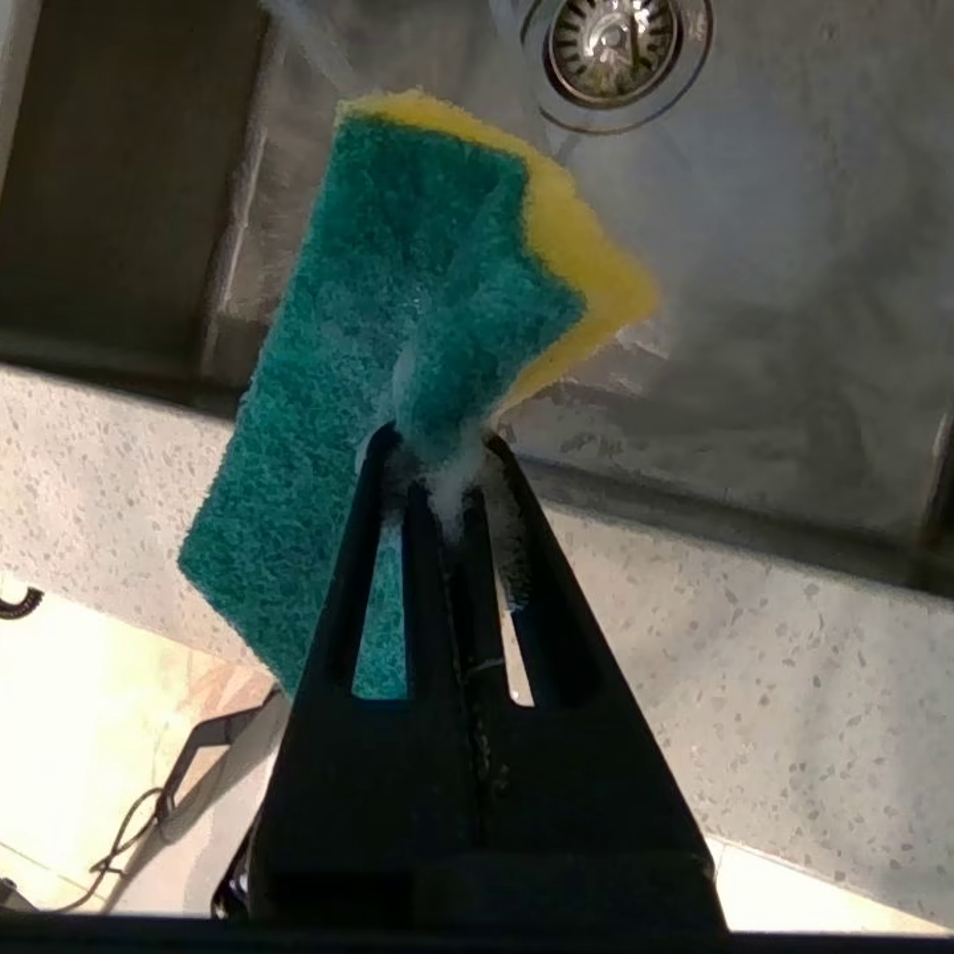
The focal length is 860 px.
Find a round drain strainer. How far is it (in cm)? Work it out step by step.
Pixel: (632, 51)
Opposite edges: (547, 54), (676, 54)
Size in pixels = 676 − 547 = 129 px
True size ≈ 7.4 cm
Distance from the camera = focal length × true size ÷ size in pixels = 860 × 7.4 ÷ 129 = 49.3 cm
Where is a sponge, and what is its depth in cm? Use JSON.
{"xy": [467, 282], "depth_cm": 9.9}
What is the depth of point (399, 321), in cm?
11.4
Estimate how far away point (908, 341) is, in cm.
43.9
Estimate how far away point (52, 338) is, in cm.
48.3
